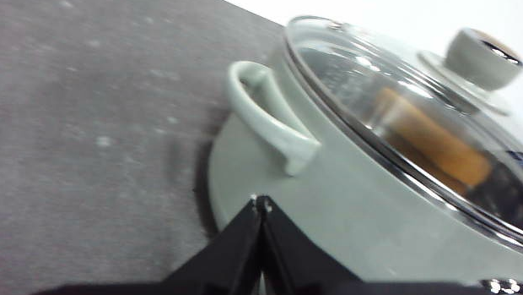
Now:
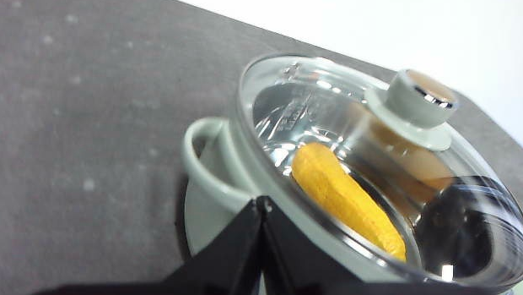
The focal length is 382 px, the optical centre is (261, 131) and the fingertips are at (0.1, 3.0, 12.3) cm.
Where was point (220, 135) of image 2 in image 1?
[263, 81]
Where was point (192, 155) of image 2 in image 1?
[240, 89]
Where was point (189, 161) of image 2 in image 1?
[237, 94]
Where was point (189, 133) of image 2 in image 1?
[233, 70]
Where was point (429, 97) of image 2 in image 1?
[497, 51]
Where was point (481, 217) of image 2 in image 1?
out of view
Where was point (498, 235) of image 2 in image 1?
out of view
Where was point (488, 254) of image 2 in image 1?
out of view
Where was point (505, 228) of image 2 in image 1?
out of view
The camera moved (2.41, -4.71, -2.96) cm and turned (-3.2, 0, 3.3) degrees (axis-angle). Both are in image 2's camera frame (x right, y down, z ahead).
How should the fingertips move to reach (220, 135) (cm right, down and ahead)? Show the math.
Same point in image 1: (263, 81)
Lens distortion: small
With the camera's turn undone = (263, 81) rotated by (3.2, 0, -3.3) degrees = (259, 59)
Disparity in y = 59 - 135 = -76 px
Pixels from centre = 59 - 131 = -72 px
Depth = (focal length * move down - pixels from centre * move ahead) / disparity = (382 * (-4.71) - (-72) * (-2.96)) / (-76) = (-1799.22 - 213.12) / (-76) = -2012.34 / (-76) = 26.5 cm
Right of the camera = (x - centre x) * depth / focal length = (220 - 261) * 26.5 / 382 = -2.8 cm
Down from the camera = (y - centre y) * depth / focal length = (135 - 131) * 26.5 / 382 = 0.3 cm
Offset = (right, down, depth) - fingertips = (-2.8, 0.3, 26.5) - (0.1, 3.0, 12.3) = (-2.9, -2.7, 14.2) cm
Between the fingers? no
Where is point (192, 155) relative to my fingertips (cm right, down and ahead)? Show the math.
Same point in image 1: (240, 89)
Lens distortion: small
With the camera's turn undone = (240, 89) rotated by (3.2, 0, -3.3) degrees = (237, 69)
Disparity in y = 69 - 155 = -86 px
Pixels from centre = 69 - 131 = -62 px
Depth = (focal length * move down - pixels from centre * move ahead) / disparity = (382 * (-4.71) - (-62) * (-2.96)) / (-86) = (-1799.22 - 183.52) / (-86) = -1982.74 / (-86) = 23.1 cm
Right of the camera = (x - centre x) * depth / focal length = (192 - 261) * 23.1 / 382 = -4.2 cm
Down from the camera = (y - centre y) * depth / focal length = (155 - 131) * 23.1 / 382 = 1.5 cm
Offset = (right, down, depth) - fingertips = (-4.2, 1.5, 23.1) - (0.1, 3.0, 12.3) = (-4.3, -1.5, 10.8) cm
Between the fingers? no
